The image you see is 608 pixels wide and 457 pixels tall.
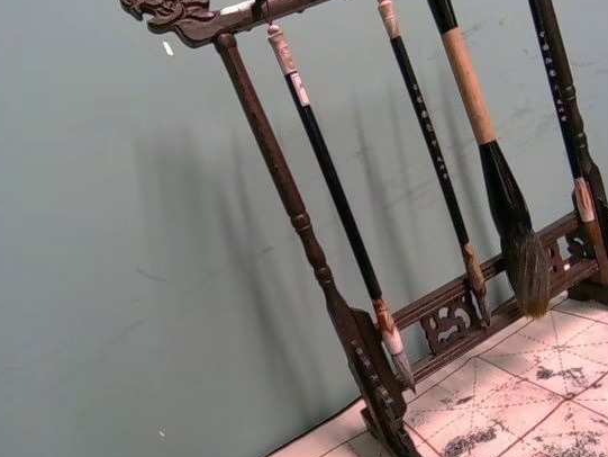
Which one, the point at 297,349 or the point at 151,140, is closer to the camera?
the point at 151,140

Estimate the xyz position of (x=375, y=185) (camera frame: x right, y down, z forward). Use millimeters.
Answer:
(67, -40, 413)

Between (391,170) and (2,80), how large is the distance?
0.318 metres

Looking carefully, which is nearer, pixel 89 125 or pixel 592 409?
pixel 592 409

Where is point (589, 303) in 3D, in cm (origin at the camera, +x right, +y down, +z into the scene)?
(23.4, 6.1, 35.5)

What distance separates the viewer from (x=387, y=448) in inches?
11.31

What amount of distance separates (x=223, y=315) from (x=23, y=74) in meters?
0.237

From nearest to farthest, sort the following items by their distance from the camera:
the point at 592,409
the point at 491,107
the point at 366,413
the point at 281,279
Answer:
the point at 592,409
the point at 366,413
the point at 281,279
the point at 491,107

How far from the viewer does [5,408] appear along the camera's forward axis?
336 millimetres

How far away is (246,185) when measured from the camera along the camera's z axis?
1.239 ft

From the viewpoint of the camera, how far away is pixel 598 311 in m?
0.341

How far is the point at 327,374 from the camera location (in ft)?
1.353

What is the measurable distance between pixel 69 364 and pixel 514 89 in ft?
1.587

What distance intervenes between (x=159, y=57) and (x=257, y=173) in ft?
0.388

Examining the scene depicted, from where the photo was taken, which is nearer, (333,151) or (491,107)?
(333,151)

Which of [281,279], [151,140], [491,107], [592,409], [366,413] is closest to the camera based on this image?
[592,409]

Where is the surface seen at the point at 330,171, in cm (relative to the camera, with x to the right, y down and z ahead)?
(1.8, -3.7, 29.2)

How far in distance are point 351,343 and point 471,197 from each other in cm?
23.8

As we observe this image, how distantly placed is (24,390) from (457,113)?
0.447 meters

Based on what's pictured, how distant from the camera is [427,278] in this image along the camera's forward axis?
17.18 inches

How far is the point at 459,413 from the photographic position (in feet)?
1.013

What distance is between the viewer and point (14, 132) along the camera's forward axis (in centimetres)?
32.5

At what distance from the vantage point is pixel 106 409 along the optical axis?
14.12 inches
